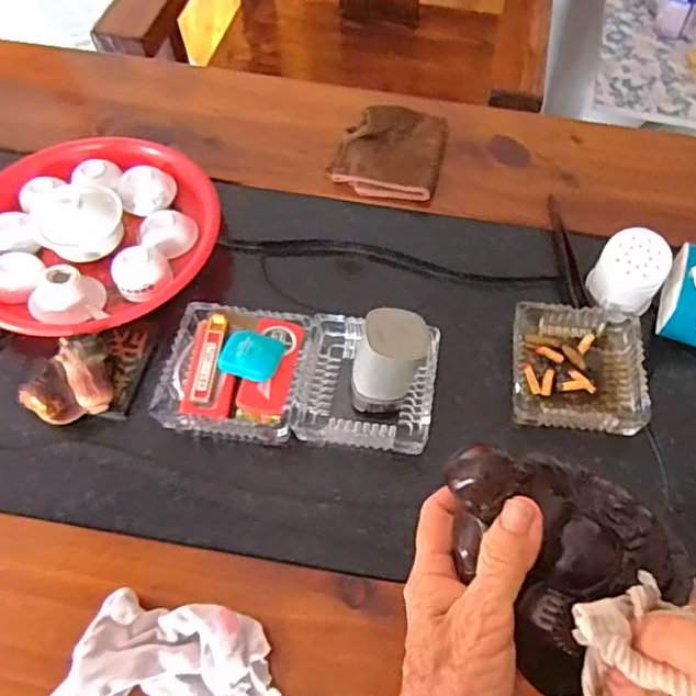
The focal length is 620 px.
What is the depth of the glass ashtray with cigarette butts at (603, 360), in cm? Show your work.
Edges: (512, 378), (647, 378)
True size: about 12.9 cm
Size in pixels = 647 - 512 = 135 px
Distance = focal length * true size / size in pixels = 620 * 12.9 / 135 = 59.2 cm
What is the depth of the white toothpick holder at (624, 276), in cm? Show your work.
Edges: (652, 230), (608, 310)
True size: about 9.0 cm
Size in pixels = sqrt((652 - 608)^2 + (310 - 230)^2) = 91 px
Distance = focal length * true size / size in pixels = 620 * 9.0 / 91 = 61.3 cm
